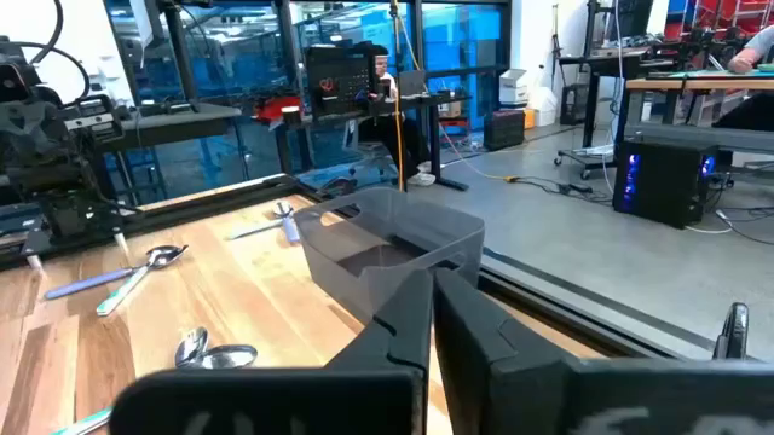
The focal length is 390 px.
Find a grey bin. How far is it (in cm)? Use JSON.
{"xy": [406, 235], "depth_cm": 50.5}
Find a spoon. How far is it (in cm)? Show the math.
Pixel: (162, 254)
Edges: (98, 307), (173, 246)
Span in pixels = √((173 − 98)² + (307 − 246)²) = 97 px
Actual span ≈ 13.1 cm
Depth = focal length × actual span ÷ span in pixels = 390 × 13.1 ÷ 97 = 52.7 cm
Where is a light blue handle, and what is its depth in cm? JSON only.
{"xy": [114, 276], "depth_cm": 51.8}
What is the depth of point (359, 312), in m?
0.383
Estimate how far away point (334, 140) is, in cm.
388.7
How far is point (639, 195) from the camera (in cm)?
256.3
